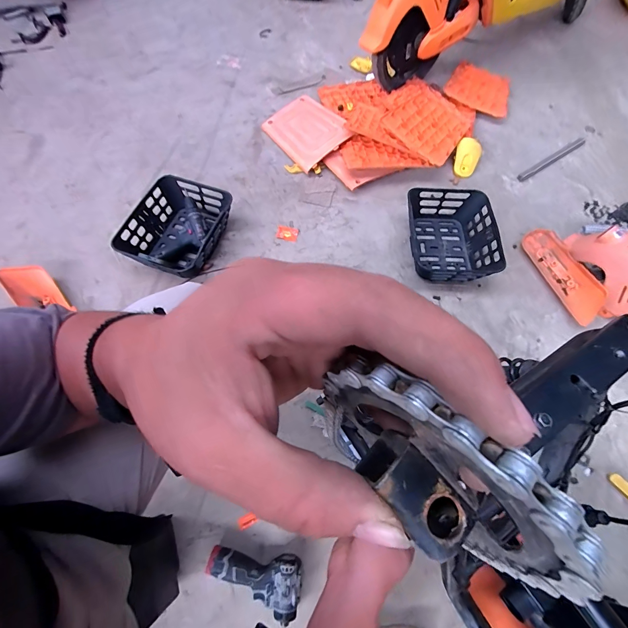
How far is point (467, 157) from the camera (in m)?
1.193
